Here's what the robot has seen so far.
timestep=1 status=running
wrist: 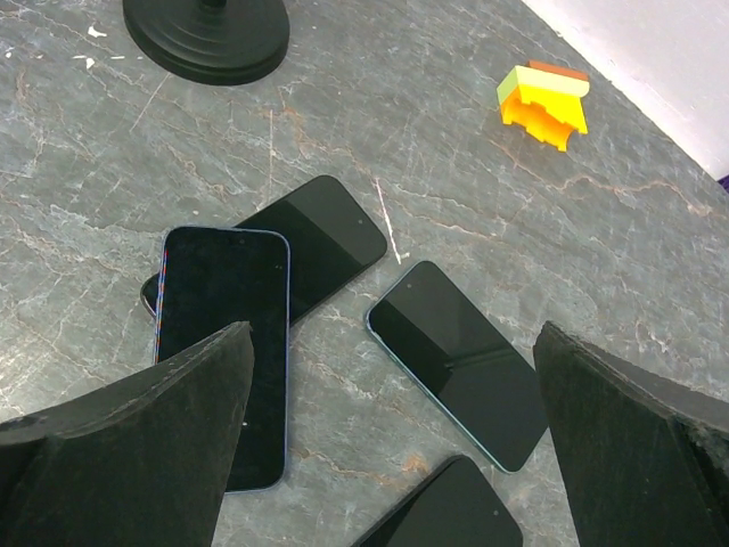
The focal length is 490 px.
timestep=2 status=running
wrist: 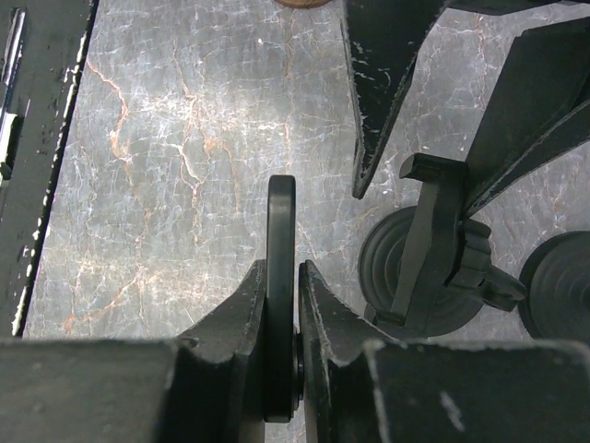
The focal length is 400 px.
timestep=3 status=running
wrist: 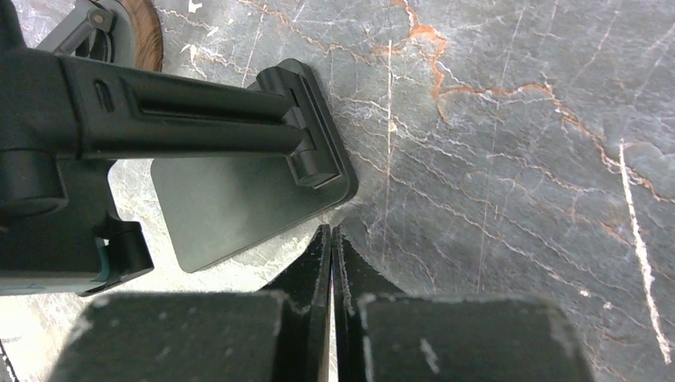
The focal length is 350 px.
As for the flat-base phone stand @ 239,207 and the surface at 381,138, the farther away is the flat-base phone stand @ 239,207.
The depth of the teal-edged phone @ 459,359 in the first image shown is 32.6 cm.
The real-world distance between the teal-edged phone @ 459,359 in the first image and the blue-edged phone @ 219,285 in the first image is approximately 16.0 cm.
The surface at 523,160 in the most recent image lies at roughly 12.1 cm from the camera.
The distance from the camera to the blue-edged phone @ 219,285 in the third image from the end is 28.7 cm.
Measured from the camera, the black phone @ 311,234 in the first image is 32.7 cm away.
